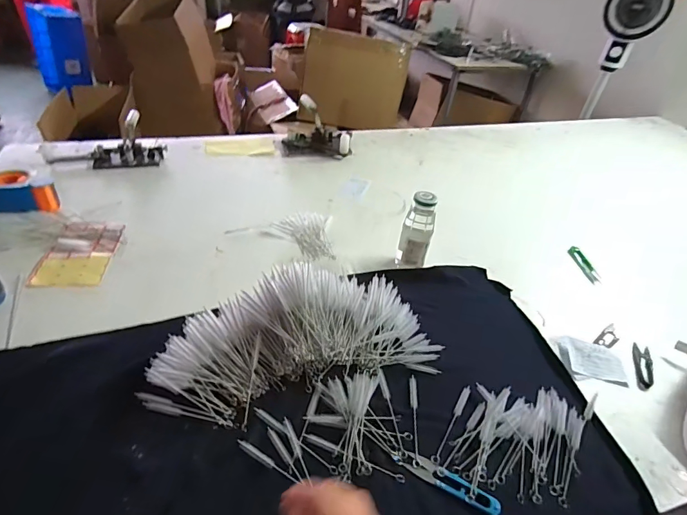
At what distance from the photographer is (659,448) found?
57.2cm

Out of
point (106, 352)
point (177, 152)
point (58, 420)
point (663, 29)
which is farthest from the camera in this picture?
point (663, 29)

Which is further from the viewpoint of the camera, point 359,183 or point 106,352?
point 359,183

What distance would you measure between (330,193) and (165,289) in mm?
464

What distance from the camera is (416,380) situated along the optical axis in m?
0.612

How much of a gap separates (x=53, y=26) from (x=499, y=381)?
2709mm

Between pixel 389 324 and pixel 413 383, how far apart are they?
10.3cm

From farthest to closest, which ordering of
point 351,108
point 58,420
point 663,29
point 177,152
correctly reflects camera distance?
point 351,108
point 663,29
point 177,152
point 58,420

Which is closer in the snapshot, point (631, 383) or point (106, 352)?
point (106, 352)

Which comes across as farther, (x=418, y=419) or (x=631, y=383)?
(x=631, y=383)

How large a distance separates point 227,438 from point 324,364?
0.165 meters

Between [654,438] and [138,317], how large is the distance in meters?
0.788

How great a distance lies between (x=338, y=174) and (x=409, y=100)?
139.4 cm

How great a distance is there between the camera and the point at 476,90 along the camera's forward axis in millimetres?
1992

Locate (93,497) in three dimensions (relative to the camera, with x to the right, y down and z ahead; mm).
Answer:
(-277, 265, 442)

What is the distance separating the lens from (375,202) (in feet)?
3.255

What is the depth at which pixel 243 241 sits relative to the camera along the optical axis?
0.827 metres

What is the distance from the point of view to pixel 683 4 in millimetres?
1483

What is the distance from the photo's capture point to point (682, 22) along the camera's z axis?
4.947 ft

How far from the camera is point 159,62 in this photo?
177.6 centimetres

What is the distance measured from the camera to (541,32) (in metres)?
2.287

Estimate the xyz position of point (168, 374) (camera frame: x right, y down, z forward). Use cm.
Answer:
(-23.5, 15.6, 53.7)

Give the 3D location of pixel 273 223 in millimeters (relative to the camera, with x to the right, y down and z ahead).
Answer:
(-150, -73, 870)
